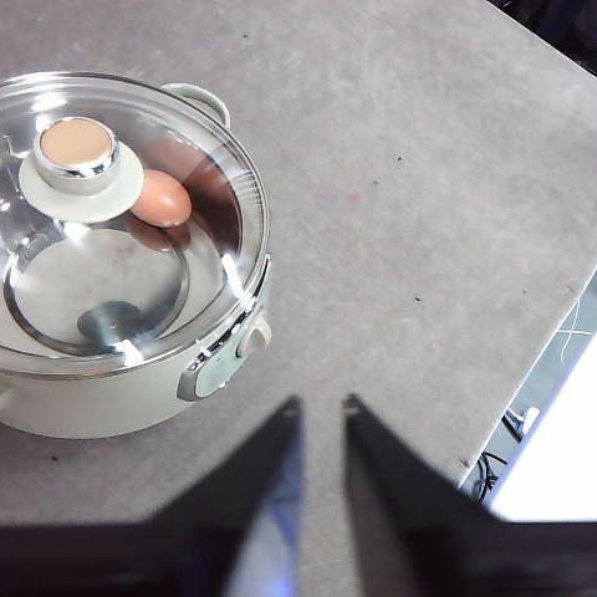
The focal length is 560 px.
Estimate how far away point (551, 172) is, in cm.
69.3
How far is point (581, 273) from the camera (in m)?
0.623
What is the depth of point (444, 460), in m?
0.488
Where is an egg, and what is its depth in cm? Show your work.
Pixel: (162, 205)
Endpoints: (156, 226), (172, 178)
Span in the image = √((172 − 156)² + (226 − 178)²) = 51 px
Real span ≈ 4.2 cm
Depth = focal length × real span ÷ span in the image = 560 × 4.2 ÷ 51 = 46.1 cm
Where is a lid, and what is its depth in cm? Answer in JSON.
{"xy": [44, 280], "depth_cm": 44.5}
